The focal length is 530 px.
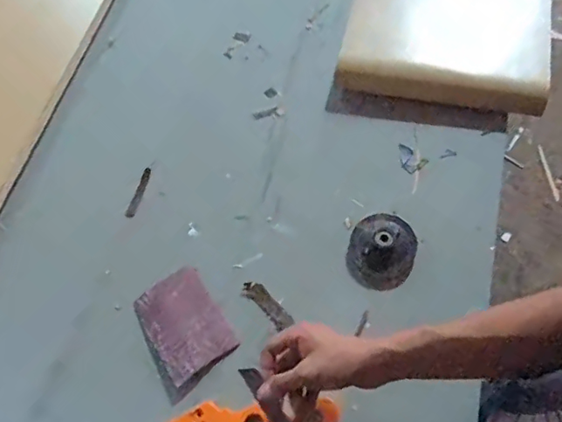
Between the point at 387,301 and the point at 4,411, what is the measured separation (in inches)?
18.28

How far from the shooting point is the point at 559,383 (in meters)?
0.382

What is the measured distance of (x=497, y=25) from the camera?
1396 mm

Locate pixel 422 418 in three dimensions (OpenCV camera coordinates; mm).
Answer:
(156, 227, 573)

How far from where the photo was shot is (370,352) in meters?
0.492

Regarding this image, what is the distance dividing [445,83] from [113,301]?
535 mm

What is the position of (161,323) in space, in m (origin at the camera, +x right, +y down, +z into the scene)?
(-0.140, 0.133, 0.640)

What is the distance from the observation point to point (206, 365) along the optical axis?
630mm

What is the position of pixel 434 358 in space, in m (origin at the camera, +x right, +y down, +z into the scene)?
(0.140, 0.135, 0.477)

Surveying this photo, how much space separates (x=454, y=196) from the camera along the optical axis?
0.685 meters

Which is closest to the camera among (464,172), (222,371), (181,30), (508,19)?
(222,371)

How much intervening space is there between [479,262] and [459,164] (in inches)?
5.45

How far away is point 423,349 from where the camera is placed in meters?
0.475

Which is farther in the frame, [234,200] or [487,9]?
[487,9]

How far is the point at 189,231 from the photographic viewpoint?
2.345 ft

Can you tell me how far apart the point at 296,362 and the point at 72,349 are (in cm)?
29.6

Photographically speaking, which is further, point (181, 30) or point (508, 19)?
point (508, 19)

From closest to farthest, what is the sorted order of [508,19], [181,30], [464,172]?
1. [464,172]
2. [181,30]
3. [508,19]

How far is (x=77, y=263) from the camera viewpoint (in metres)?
0.715

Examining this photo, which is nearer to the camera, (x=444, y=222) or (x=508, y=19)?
(x=444, y=222)

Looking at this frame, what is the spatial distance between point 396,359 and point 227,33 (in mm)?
612

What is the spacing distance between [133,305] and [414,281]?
358 millimetres

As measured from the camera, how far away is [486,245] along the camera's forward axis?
651mm
